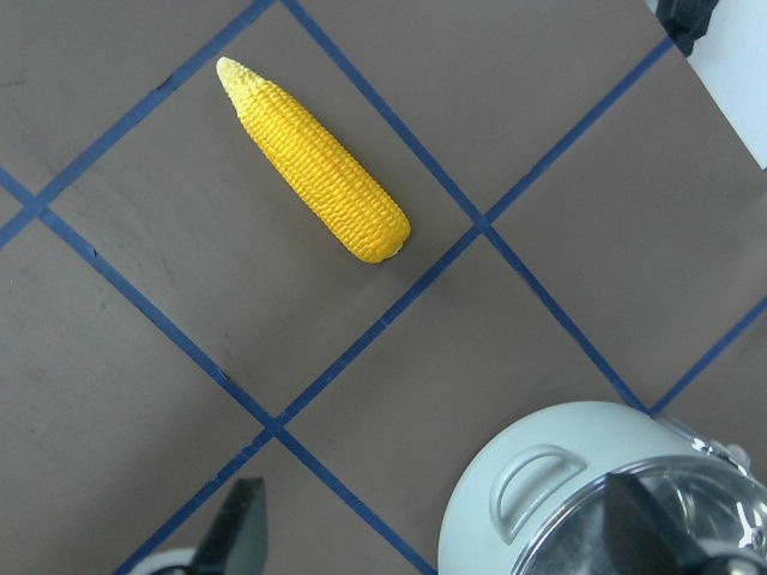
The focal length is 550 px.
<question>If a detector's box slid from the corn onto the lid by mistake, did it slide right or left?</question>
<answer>right</answer>
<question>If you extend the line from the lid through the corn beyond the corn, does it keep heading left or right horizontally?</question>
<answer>left</answer>
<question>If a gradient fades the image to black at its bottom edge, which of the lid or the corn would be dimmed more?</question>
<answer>the lid</answer>
